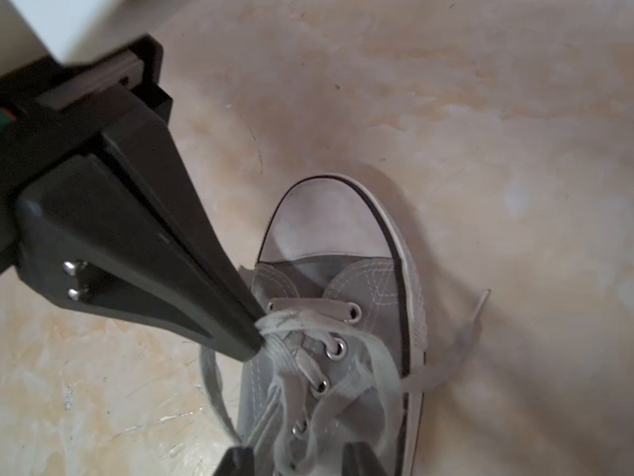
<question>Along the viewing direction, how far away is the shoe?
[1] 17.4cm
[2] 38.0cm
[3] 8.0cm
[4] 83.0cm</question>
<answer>[1]</answer>
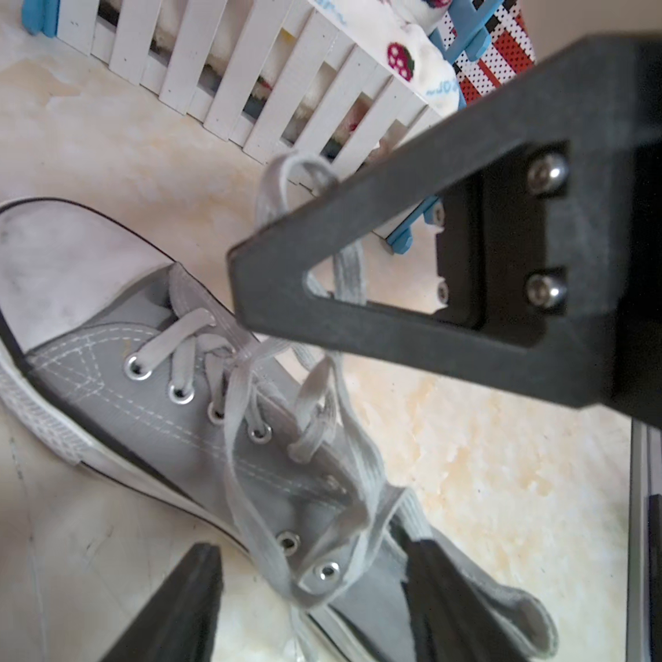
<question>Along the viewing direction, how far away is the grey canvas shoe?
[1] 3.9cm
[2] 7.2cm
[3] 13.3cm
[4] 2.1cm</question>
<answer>[3]</answer>
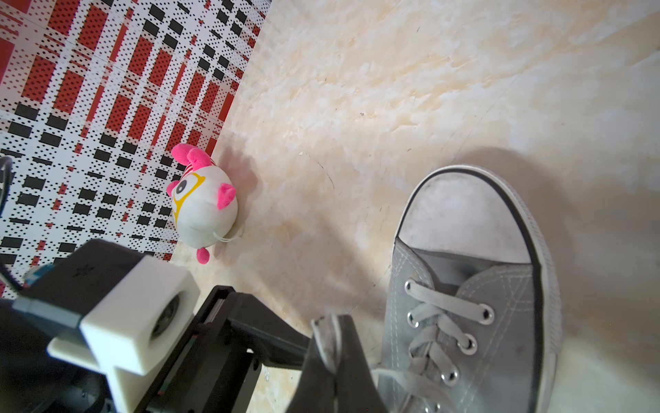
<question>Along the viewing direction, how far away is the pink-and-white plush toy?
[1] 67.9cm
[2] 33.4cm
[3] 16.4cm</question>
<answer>[2]</answer>
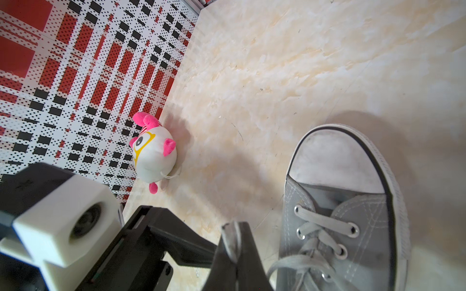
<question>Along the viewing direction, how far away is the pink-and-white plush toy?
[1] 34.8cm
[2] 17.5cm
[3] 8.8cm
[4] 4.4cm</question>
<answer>[1]</answer>
